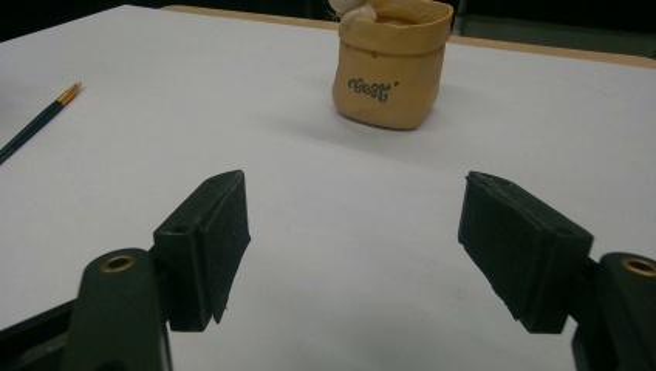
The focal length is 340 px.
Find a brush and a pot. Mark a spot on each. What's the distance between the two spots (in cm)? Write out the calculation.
Brush: pixel (37, 122), depth ≈ 28.6 cm
Pot: pixel (390, 64), depth ≈ 22.2 cm
Difference in the image plane ≈ 29.1 cm
Depth difference = 28.6 − 22.2 = 6.4 cm
Distance = √(difference in the image plane² + depth difference²) = √(29.1² + 6.4²) = 29.8 cm
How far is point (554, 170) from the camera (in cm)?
21.5
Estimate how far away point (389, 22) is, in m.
0.265
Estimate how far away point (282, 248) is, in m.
0.178
